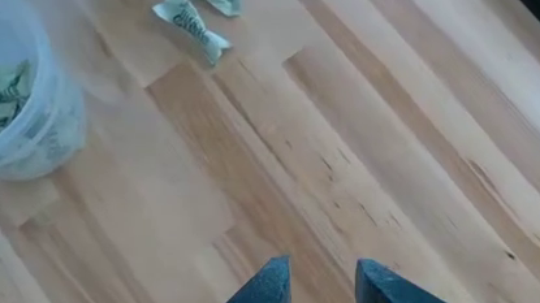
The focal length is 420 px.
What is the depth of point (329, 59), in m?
0.313
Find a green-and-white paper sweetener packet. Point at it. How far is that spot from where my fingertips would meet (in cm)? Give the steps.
Where the fingertips would meet: at (331, 273), depth ≈ 10.9 cm
Green-and-white paper sweetener packet: at (175, 11), depth ≈ 30.6 cm
Forward = object depth − fingertip depth = 30.6 − 10.9 = 19.7 cm
Right of the fingertips ≈ -9.5 cm
Down from the fingertips ≈ -15.8 cm
Distance = √(forward² + right² + down²) = √(19.7² + (-9.5)² + (-15.8)²) = 27.0 cm
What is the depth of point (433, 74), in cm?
31.6
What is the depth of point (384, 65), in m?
0.315
